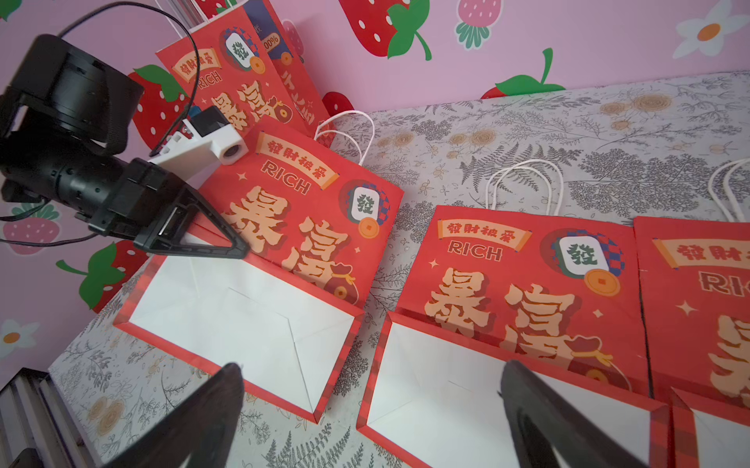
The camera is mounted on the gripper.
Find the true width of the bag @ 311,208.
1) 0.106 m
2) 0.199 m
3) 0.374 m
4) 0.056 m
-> 2
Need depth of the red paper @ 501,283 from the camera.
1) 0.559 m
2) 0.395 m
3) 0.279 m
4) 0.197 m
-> 3
